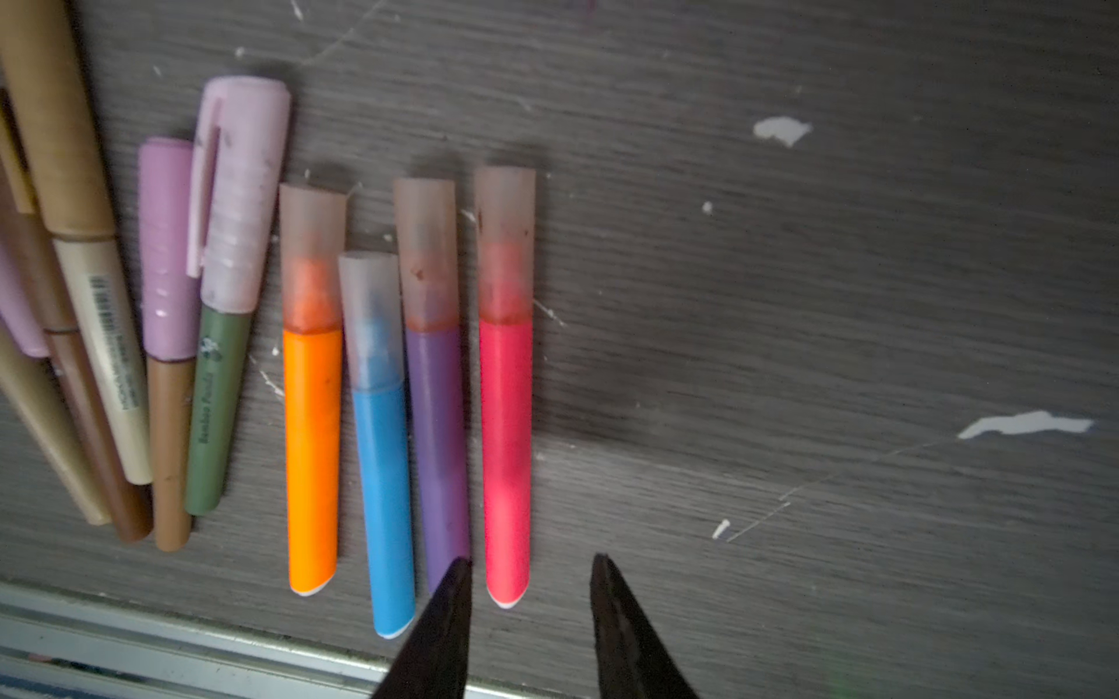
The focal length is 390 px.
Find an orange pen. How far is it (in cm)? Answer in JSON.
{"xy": [312, 209], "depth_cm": 9.9}
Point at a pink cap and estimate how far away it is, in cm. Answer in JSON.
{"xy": [165, 154], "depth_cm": 9.7}
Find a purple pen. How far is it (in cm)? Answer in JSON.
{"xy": [425, 234], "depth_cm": 9.8}
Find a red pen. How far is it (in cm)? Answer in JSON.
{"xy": [503, 187], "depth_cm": 9.7}
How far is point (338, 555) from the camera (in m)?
0.15
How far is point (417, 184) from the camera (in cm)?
9.4
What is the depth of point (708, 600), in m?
0.14
